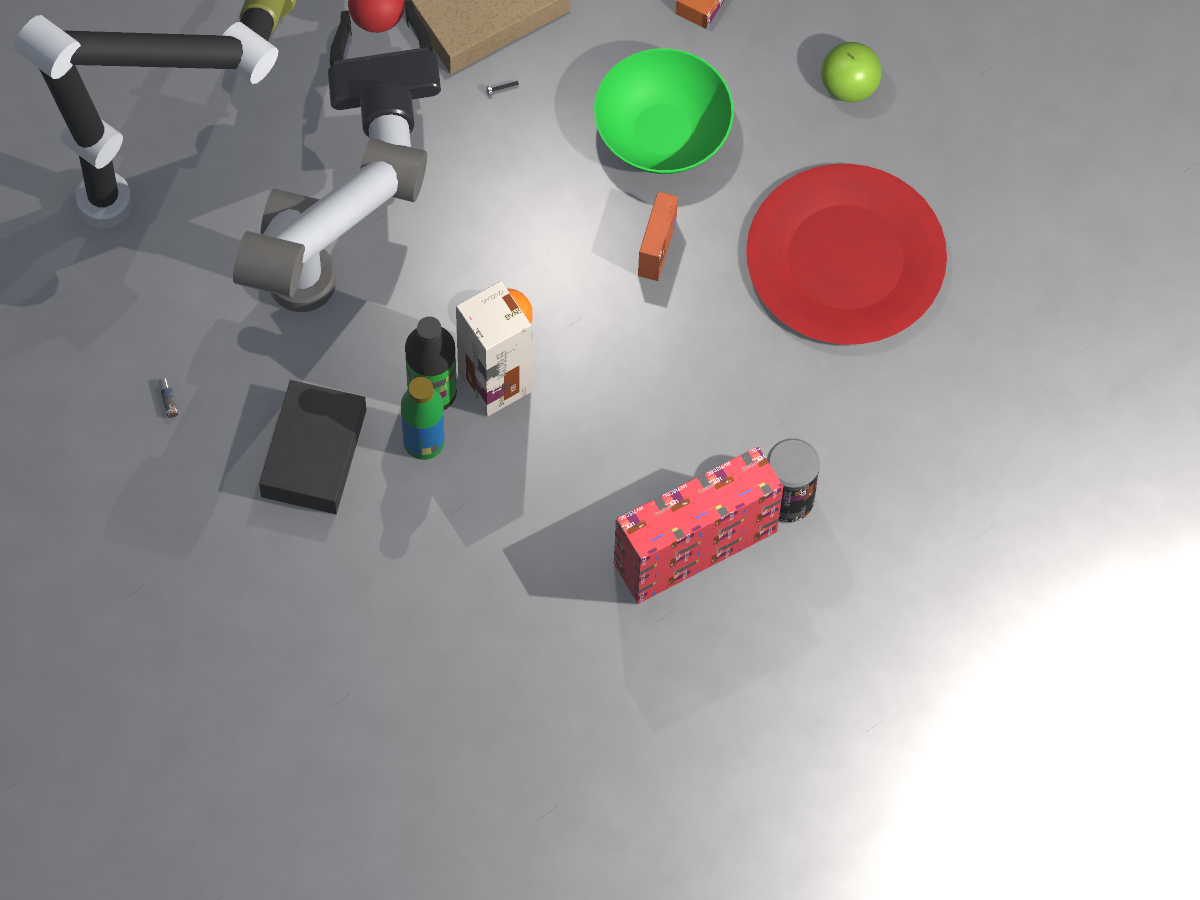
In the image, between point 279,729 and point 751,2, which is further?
point 751,2

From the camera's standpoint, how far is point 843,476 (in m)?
5.562

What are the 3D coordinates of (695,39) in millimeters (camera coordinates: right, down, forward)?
(126, -541, 5806)

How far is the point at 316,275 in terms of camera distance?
18.387 ft

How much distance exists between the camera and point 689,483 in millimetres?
5392

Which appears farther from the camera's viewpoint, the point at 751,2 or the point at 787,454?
the point at 751,2

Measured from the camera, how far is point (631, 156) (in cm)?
571.9

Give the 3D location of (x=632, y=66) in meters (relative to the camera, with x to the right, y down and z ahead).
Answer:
(0.042, -0.500, 5.740)

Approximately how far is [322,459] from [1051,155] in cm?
104.4

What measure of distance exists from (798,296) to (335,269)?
0.596 meters

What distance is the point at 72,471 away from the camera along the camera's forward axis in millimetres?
5549

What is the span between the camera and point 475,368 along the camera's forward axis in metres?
5.504

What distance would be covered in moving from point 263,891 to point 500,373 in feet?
2.324

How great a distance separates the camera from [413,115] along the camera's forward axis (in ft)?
18.395

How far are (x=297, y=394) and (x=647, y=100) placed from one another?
2.057ft

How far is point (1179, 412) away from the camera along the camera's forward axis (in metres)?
5.604
